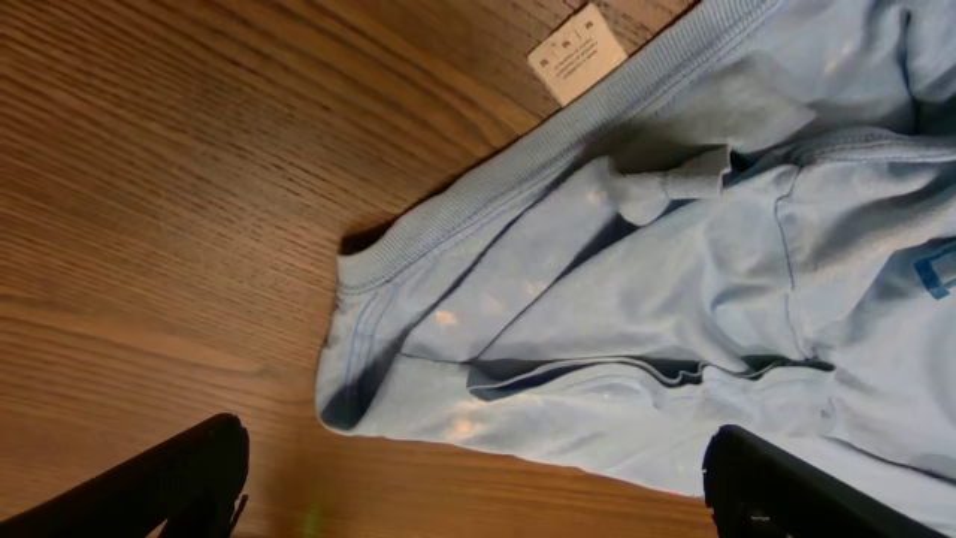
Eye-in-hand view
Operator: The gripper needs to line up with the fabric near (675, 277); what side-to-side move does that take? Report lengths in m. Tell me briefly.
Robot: Roughly 0.088 metres to the right.
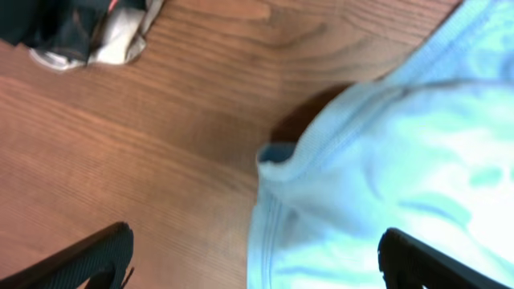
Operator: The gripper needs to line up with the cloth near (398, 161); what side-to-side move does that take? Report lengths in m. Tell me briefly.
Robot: Roughly 0.098 metres to the right.
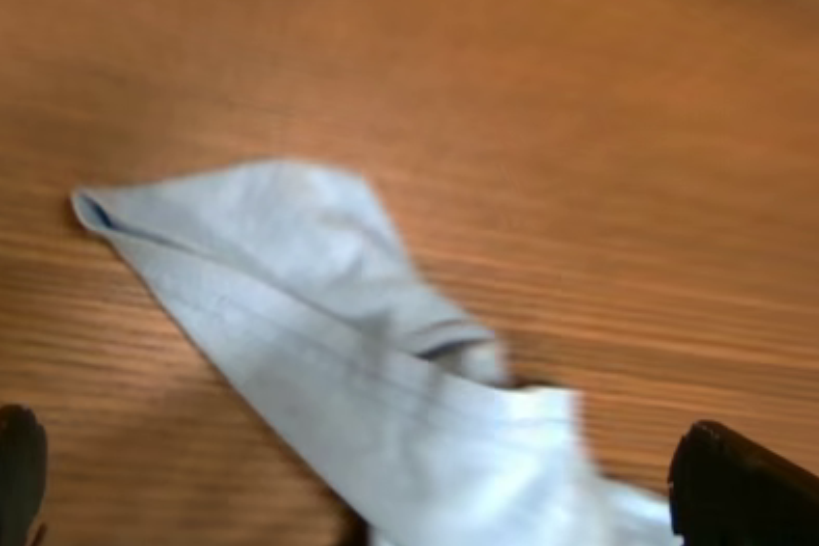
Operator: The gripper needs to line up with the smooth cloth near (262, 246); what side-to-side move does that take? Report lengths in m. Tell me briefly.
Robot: Roughly 0.028 metres to the left.
